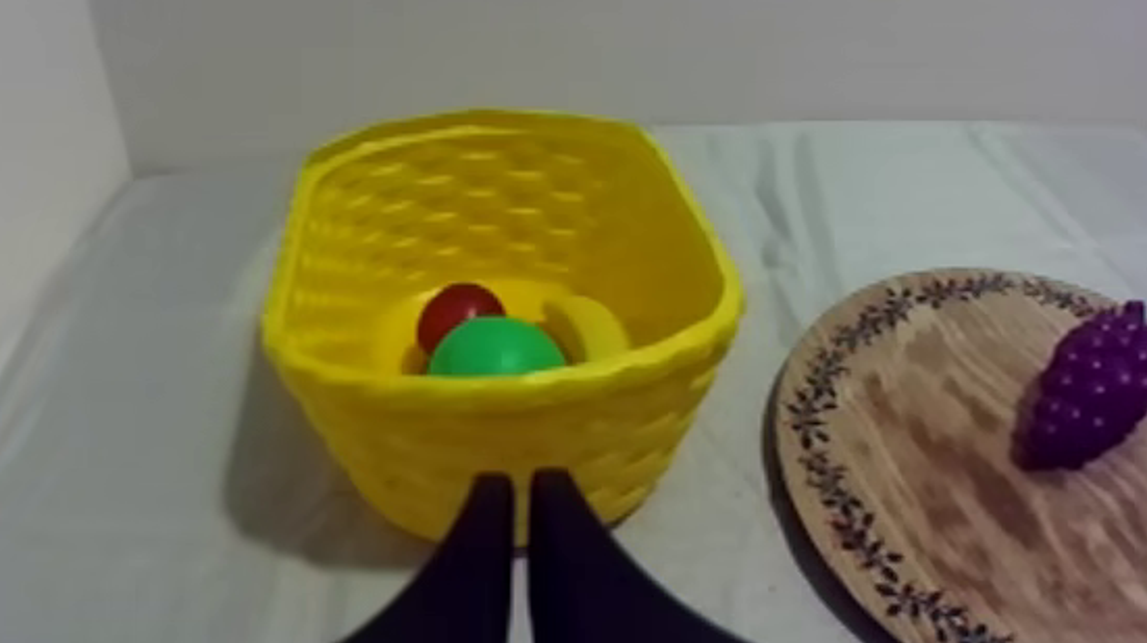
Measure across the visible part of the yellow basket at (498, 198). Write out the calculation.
Physical size ≈ 17.8 cm
Edges: (263, 320), (735, 330)
Size in pixels = √((735 − 263)² + (330 − 320)²) = 472 px
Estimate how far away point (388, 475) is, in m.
0.296
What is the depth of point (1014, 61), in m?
0.633
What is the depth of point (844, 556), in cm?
30.1
